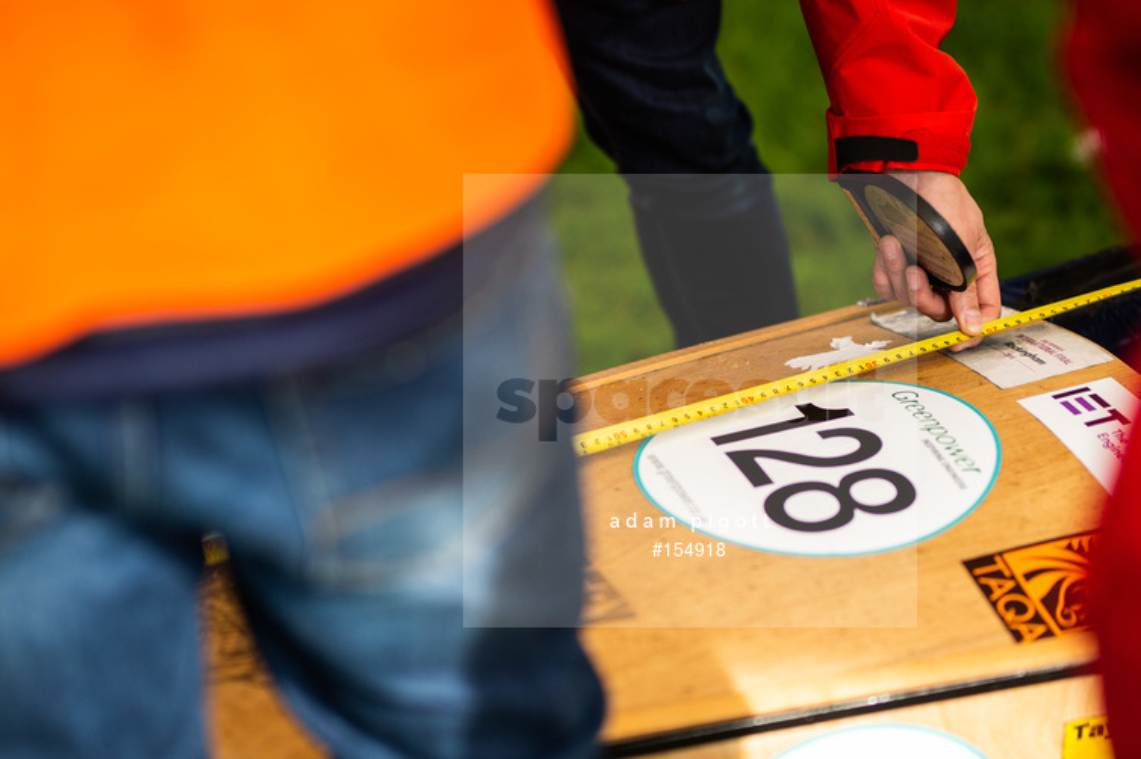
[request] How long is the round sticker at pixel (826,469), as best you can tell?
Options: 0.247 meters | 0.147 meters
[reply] 0.247 meters
